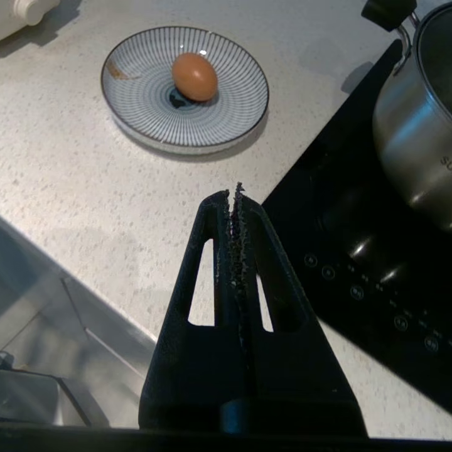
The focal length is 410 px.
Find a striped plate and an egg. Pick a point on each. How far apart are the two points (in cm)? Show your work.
Striped plate: pixel (184, 126), depth ≈ 43.6 cm
Egg: pixel (193, 73), depth ≈ 42.7 cm
Gap across the image ≈ 5.5 cm
Depth gap = 43.6 - 42.7 = 0.9 cm
Total distance = √(gap across the image² + depth gap²) = √(5.5² + 0.9²) = 5.6 cm
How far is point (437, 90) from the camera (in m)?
0.350
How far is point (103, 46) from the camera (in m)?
0.495
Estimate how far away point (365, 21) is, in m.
0.588
